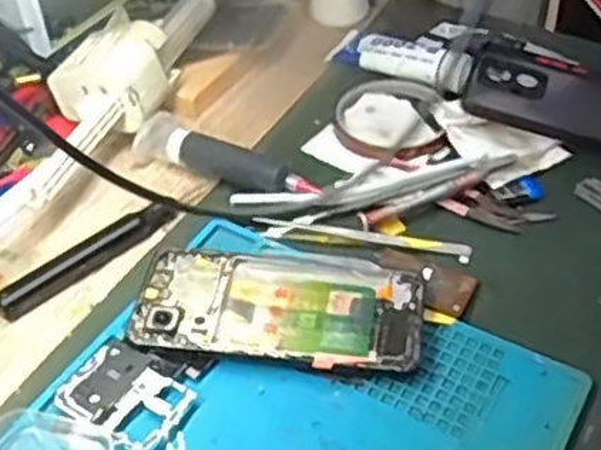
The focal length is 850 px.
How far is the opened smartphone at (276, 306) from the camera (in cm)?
48.4
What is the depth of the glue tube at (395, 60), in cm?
65.2
